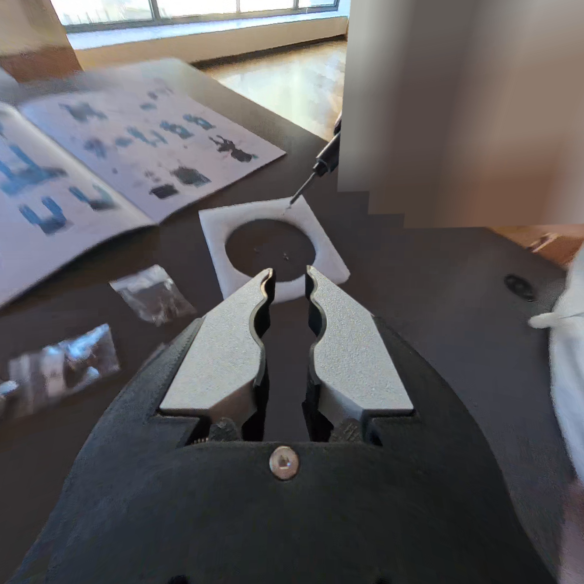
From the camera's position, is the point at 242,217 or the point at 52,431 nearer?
the point at 52,431

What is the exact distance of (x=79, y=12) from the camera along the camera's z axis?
2.262 metres

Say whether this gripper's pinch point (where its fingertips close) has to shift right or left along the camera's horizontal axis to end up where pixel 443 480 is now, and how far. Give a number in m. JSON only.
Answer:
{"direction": "right", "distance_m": 0.032}

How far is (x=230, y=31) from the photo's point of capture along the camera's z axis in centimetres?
306.6

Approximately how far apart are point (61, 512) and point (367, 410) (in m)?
0.067

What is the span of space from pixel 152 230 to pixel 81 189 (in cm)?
8.3

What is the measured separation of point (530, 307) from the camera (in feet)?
0.836

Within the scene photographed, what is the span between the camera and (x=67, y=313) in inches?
7.52

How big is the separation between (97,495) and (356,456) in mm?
53

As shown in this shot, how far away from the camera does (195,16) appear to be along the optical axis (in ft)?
9.642

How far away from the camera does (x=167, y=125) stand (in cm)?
34.8

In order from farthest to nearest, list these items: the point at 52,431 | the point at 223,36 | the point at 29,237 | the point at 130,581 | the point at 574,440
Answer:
the point at 223,36 → the point at 29,237 → the point at 574,440 → the point at 52,431 → the point at 130,581

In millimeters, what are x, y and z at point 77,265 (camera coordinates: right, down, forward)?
(-188, -23, 214)

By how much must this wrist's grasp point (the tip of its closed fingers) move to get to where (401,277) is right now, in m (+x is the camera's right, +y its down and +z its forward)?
(0.115, -0.001, 0.102)

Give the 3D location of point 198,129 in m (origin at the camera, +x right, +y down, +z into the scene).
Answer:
(-0.135, -0.235, 0.354)

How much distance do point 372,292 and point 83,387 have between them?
0.788ft

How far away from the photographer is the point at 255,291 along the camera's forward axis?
0.363 feet

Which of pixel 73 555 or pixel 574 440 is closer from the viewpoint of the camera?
pixel 73 555

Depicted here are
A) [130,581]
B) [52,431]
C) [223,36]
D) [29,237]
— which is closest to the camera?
[130,581]

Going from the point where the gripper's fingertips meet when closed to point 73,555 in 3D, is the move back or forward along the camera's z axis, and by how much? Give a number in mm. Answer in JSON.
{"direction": "back", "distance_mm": 113}

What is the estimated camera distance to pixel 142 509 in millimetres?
44

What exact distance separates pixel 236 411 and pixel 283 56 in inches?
202.51

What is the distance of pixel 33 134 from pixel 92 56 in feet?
10.530

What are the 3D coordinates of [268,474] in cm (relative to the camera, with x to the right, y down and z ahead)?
(-0.5, 3.6, 4.9)

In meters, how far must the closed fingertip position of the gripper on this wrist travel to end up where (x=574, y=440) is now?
0.245

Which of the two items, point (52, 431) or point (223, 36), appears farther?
point (223, 36)

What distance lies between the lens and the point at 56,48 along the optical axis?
184.9 centimetres
